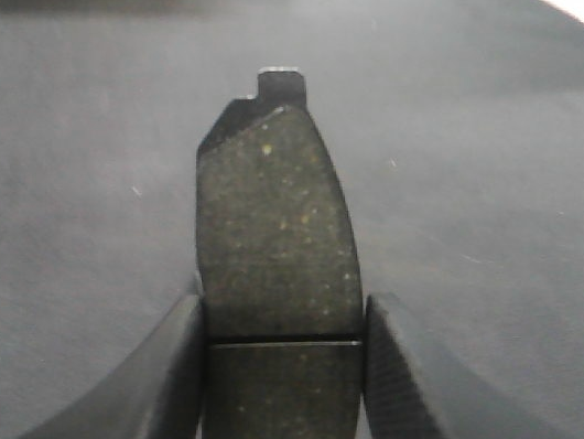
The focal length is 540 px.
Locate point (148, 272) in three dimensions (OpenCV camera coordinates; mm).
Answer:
(-117, 43, 443)

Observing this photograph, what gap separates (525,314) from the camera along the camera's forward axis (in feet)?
1.507

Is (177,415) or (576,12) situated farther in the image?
(576,12)

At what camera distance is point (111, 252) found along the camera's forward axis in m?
0.455

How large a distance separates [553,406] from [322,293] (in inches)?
12.98

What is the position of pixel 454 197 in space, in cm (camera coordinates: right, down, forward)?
(17.0, -2.3, 57.0)

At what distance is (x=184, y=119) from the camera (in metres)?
0.624

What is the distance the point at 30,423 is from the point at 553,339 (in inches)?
15.15

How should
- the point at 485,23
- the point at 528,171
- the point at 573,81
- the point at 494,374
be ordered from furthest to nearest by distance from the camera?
1. the point at 485,23
2. the point at 573,81
3. the point at 528,171
4. the point at 494,374

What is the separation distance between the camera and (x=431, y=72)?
80.6 centimetres

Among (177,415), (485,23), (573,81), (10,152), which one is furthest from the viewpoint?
(485,23)

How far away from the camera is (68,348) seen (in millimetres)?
384

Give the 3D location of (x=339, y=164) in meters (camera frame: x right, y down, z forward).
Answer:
(0.052, -0.060, 0.593)

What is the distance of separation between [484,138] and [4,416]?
22.67 inches

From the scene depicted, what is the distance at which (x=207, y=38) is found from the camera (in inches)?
31.75

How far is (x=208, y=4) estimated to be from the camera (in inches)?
35.81

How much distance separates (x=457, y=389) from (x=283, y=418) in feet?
0.244

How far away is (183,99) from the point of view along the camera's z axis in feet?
2.156

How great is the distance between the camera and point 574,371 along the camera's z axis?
42.3 cm

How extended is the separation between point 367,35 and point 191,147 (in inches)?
17.63

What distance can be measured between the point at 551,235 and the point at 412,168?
0.506 ft

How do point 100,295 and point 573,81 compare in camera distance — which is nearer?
point 100,295

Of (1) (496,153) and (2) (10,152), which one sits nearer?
(2) (10,152)
